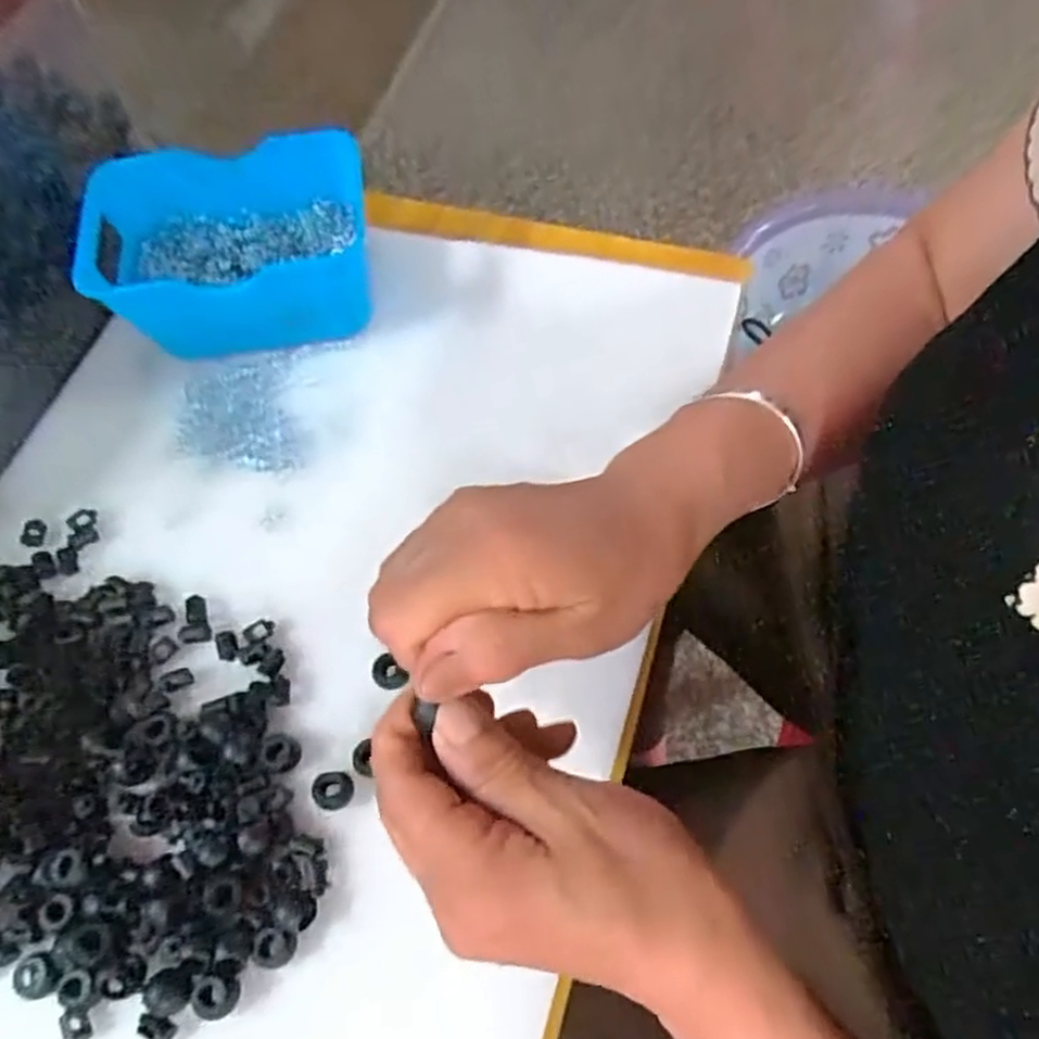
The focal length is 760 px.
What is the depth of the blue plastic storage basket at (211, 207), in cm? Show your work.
Edges: (75, 244), (367, 244)
Real span ~ 16.9 cm
Span in pixels = 367 - 75 = 292 px
Distance = focal length * real span / span in pixels = 760 * 16.9 / 292 = 44.0 cm
